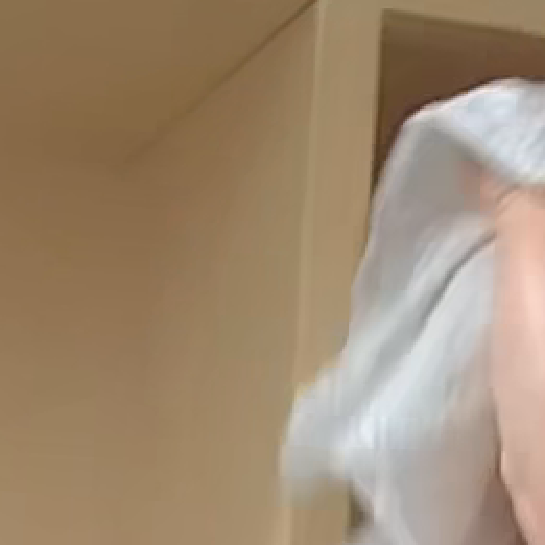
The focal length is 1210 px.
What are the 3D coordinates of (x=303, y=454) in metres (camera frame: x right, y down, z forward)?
(0.008, 0.046, 0.307)

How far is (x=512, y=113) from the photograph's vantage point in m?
0.334

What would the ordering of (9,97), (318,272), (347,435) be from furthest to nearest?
(9,97) → (318,272) → (347,435)

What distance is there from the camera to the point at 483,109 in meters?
0.337

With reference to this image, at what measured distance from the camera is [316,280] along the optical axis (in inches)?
13.47

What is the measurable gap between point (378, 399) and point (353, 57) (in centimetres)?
10.0

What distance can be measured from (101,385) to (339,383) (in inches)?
14.71

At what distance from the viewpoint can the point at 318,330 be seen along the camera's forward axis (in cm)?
33.9

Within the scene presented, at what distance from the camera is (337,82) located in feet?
1.143

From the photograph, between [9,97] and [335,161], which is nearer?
[335,161]

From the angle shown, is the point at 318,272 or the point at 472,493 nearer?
the point at 472,493

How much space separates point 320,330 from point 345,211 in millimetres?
35

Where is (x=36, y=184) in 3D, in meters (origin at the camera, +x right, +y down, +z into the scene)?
(-0.127, -0.047, 0.653)

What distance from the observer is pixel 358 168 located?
348mm

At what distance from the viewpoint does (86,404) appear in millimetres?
672

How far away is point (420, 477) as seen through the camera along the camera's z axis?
0.982 ft

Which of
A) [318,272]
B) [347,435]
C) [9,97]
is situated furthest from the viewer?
[9,97]

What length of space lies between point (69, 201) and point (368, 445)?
1.289ft

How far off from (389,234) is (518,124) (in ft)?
0.151

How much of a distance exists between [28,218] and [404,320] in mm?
372

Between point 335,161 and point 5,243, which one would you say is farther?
point 5,243

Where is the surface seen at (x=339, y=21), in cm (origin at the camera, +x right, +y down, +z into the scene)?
(1.9, -7.0, 35.0)

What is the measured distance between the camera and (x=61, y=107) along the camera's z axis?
0.637 m
